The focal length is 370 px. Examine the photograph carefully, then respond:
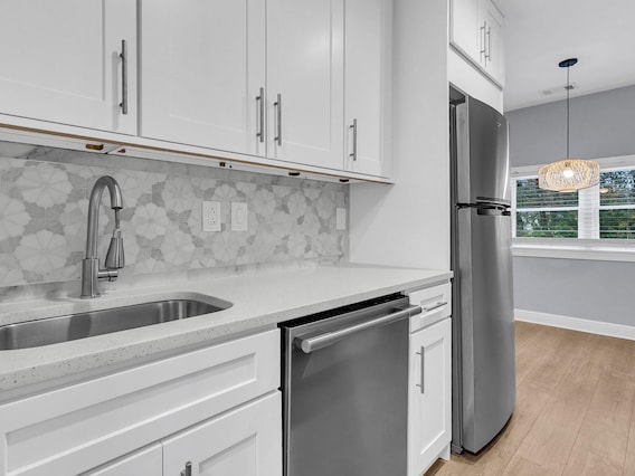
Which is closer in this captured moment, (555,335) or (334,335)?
(334,335)

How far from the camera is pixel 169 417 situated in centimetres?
78

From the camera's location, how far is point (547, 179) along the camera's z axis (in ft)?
11.6

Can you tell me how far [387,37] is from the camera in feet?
6.44

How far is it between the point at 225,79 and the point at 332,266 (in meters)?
1.15

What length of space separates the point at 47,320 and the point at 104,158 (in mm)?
561

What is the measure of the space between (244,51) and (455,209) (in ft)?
3.86

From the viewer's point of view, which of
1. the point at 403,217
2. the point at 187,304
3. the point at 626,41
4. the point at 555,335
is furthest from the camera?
the point at 555,335

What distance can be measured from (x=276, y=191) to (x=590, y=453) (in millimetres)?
2034

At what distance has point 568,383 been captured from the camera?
2658mm

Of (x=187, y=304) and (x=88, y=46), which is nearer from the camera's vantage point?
(x=88, y=46)

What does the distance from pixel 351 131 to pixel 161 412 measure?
1409 mm

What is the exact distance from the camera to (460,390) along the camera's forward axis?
5.90ft

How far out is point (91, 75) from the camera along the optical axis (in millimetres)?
993

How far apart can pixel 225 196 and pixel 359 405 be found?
1.00m

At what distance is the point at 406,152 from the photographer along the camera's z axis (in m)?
1.98

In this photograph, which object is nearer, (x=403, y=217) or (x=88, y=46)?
(x=88, y=46)

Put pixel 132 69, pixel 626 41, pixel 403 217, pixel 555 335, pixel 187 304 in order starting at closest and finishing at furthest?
pixel 132 69
pixel 187 304
pixel 403 217
pixel 626 41
pixel 555 335

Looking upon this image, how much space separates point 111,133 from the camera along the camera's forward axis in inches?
40.5

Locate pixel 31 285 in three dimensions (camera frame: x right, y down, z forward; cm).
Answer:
(-87, 14, 115)

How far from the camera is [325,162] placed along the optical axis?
5.41ft

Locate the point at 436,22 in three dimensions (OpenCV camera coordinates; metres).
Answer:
(0.59, -1.07, 1.85)

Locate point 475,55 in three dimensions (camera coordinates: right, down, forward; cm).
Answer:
(88, -101, 206)
